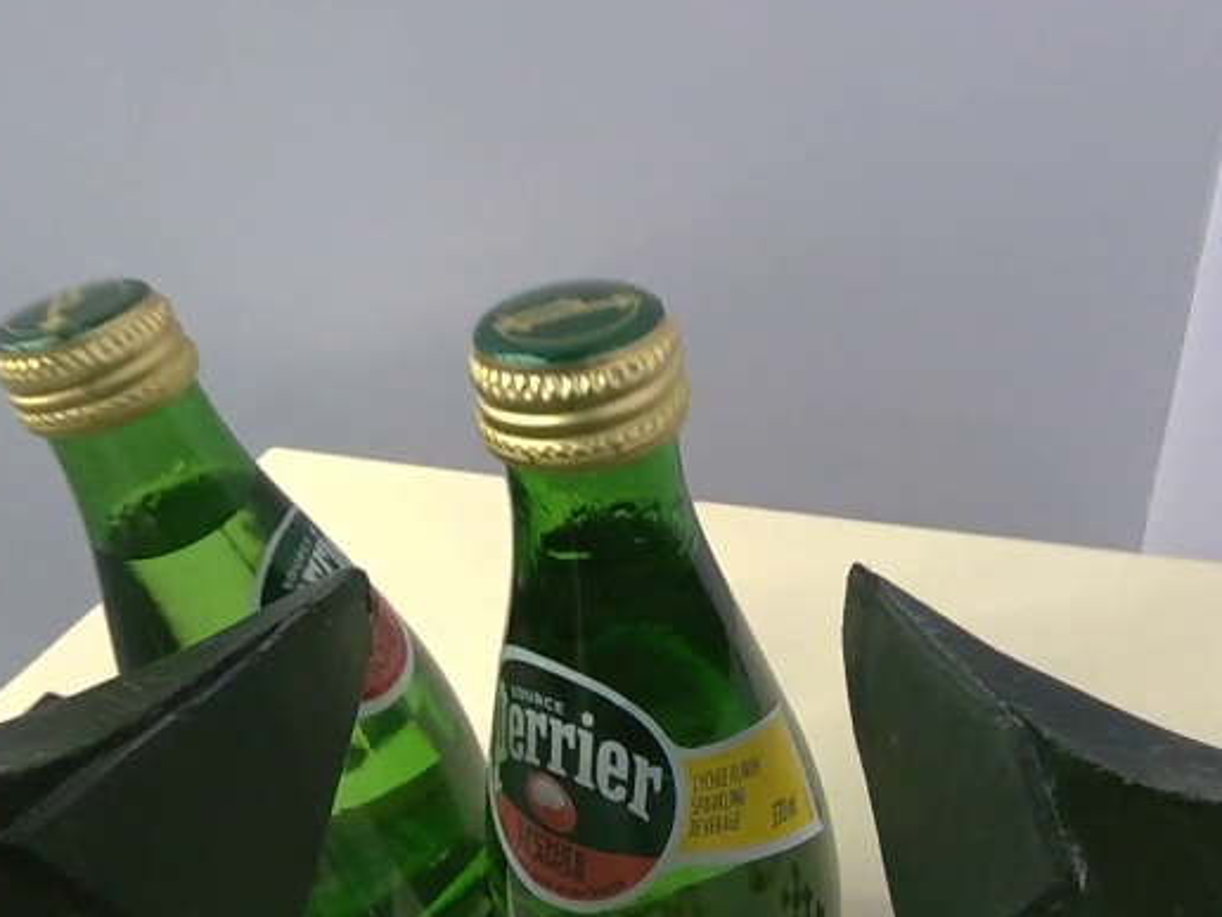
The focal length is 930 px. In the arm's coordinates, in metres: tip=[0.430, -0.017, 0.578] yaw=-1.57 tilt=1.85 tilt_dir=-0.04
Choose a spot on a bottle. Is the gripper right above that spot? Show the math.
Bottle: at (659, 844)
Where the gripper would land: (600, 594)
Error right in the image ≈ 0.005 m
Error up in the image ≈ -0.028 m
Image right, in the arm's axes = (cos(yaw), sin(yaw)) = (cos(-1.57), sin(-1.57)) = (0.001, -1.000)
Image up, in the arm's axes = (-sin(yaw), cos(yaw)) = (1.000, 0.001)
Move = error right · image right + error up · image up = 0.005 · (0.001, -1.000) + (-0.028) · (1.000, 0.001) = (-0.028, -0.005) m
Goal = tip + move = (0.430, -0.017) + (-0.028, -0.005) = (0.402, -0.022) m
Distance to move = √((-0.028)² + (-0.005)²) = 0.028 m
Lined up (within 0.02 m)? 0.028 ≥ 0.02, so no
